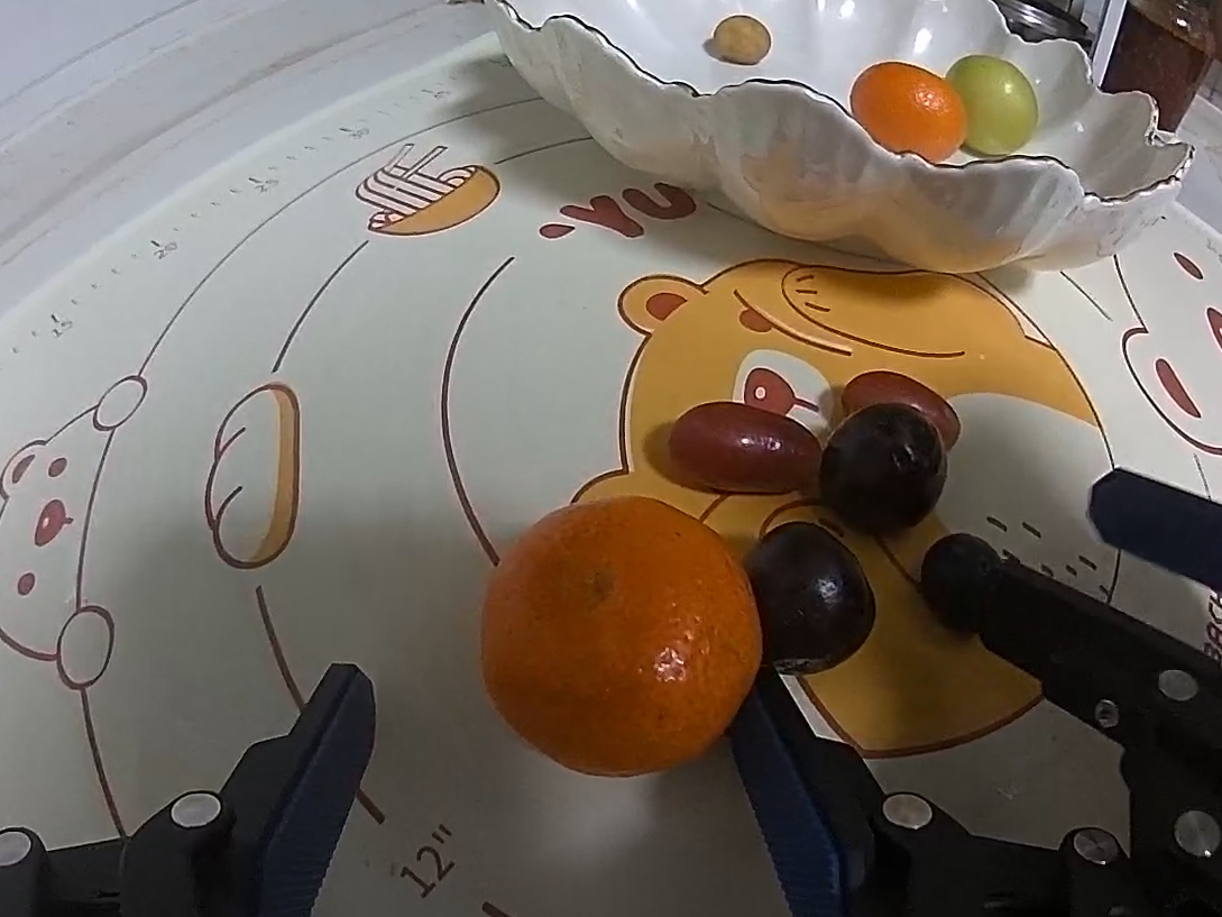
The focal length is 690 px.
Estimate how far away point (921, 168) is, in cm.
13.0
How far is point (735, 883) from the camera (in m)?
0.10
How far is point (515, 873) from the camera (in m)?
0.11
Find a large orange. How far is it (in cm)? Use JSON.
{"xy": [623, 640], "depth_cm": 9.3}
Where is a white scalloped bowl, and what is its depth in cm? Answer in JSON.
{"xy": [611, 1], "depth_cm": 26.2}
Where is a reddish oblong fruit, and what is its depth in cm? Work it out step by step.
Location: (723, 442)
Edge pixels: (743, 403), (743, 493)
Span in the image = 493 − 403 = 90 px
Real span ≈ 1.9 cm
Depth = focal length × real span ÷ span in the image = 690 × 1.9 ÷ 90 = 14.6 cm
